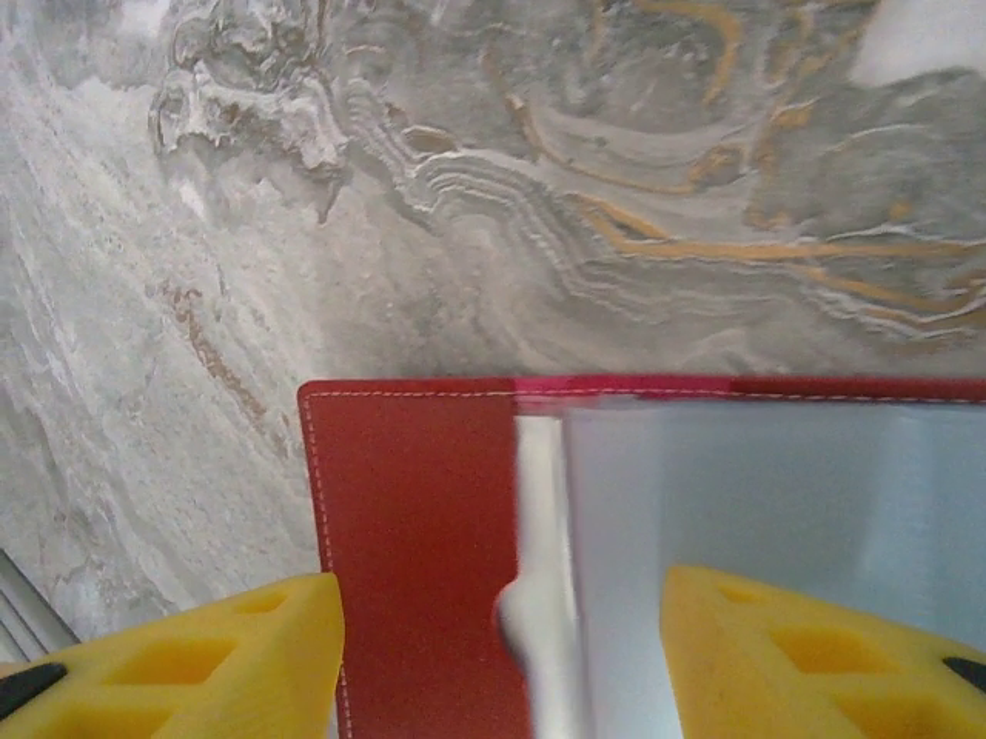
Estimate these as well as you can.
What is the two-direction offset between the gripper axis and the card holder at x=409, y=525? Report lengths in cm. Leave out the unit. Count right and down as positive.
(-2.1, 2.2)

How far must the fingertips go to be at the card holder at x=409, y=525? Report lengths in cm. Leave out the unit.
5.3

